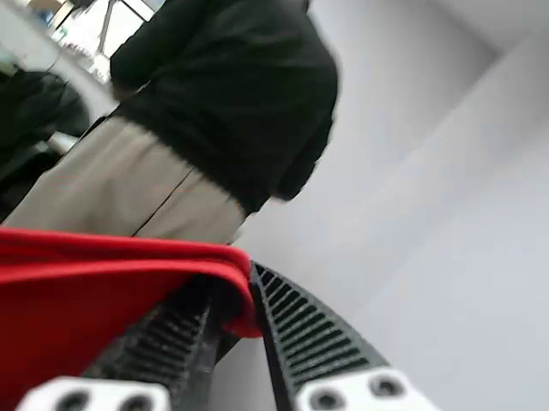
Distance, the spot at pixel (153, 90) to the spot at pixel (310, 56)? (Unit: m) Round it. Reply in plain English.
Answer:
Just about 0.3 m.
what is distance of the spot at pixel (416, 78) to the camera
(Unit: m) Round it. Reply in plain English.
Answer:
About 1.9 m.
How much distance separates the camera from the spot at pixel (153, 90)? (Unit: m) Round it. Reply in plain English.
Answer:
The depth is 0.7 m.
what is distance of the spot at pixel (461, 271) to the camera
(Unit: m) Round it. Reply in plain English.
Answer:
Roughly 1.2 m from the viewpoint.
At what distance from the camera does the spot at pixel (310, 56) appear? (Unit: m) Round it. Reply in plain English.
Answer:
Roughly 0.8 m from the viewpoint.
Can you tell how far the spot at pixel (507, 72) is from the camera? (Unit: m) Round it. Reply in plain English.
Answer:
Somewhere near 1.6 m.
Please report the distance between the lens and the spot at pixel (527, 36). (Unit: m) Round it. Reply in plain English.
Answer:
It's roughly 1.7 m from the lens.
Give me the depth of the spot at pixel (497, 104). (Unit: m) Round it. Reply in plain English.
Answer:
About 1.6 m.
